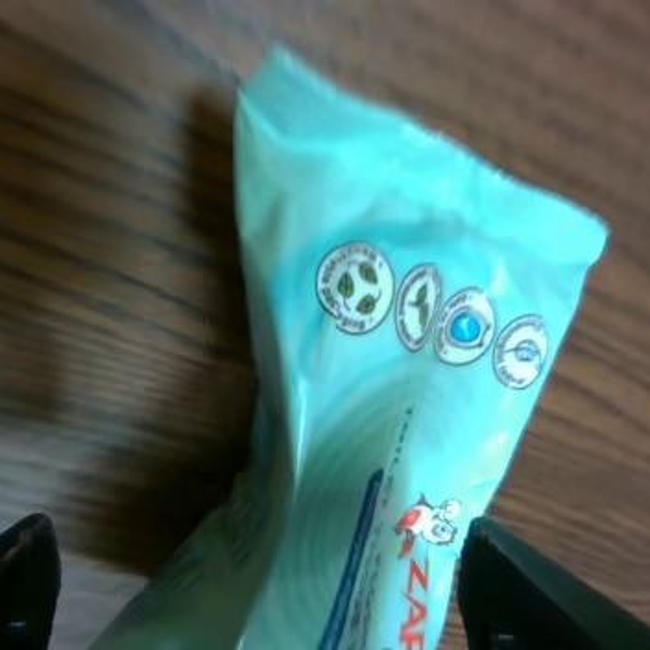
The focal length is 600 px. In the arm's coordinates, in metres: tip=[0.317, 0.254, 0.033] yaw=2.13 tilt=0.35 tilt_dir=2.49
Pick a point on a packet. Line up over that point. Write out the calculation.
Packet: at (416, 259)
Spot straight below the gripper: (201, 444)
Error right in the image ≈ 0.031 m
Error up in the image ≈ 0.043 m
Image right, in the arm's axes = (cos(yaw), sin(yaw)) = (cos(2.13), sin(2.13)) = (-0.531, 0.848)
Image up, in the arm's axes = (-sin(yaw), cos(yaw)) = (-0.848, -0.531)
Move = error right * image right + error up * image up = 0.031 * (-0.531, 0.848) + 0.043 * (-0.848, -0.531) = (-0.053, 0.003) m
Goal = tip + move = (0.317, 0.254) + (-0.053, 0.003) = (0.264, 0.257) m
Distance to move = sqrt((-0.053)^2 + 0.003^2) = 0.053 m
Lined up to begin with (within 0.02 m)? 0.053 >= 0.02, so no
